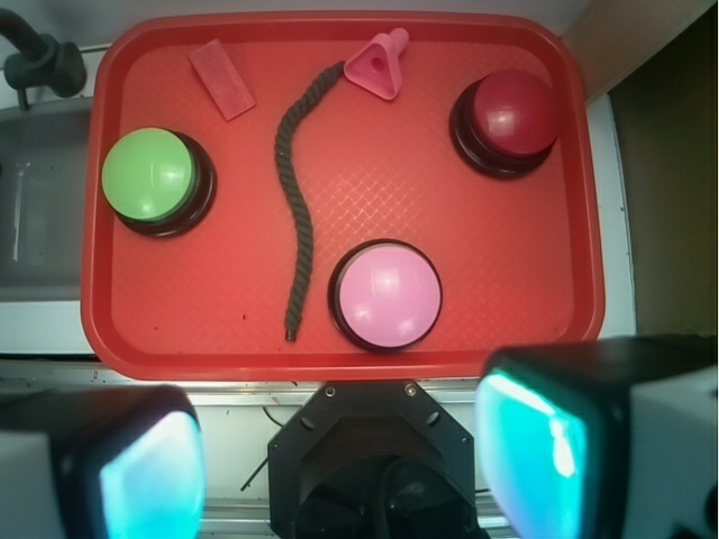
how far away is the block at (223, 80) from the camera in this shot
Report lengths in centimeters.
roughly 30.2 cm
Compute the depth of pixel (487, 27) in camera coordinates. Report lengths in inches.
roughly 12.0 in
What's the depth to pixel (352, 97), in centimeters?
roughly 30.9 cm
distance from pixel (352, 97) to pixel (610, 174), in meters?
roughly 0.243 m
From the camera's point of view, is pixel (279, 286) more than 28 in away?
no
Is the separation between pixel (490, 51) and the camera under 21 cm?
no
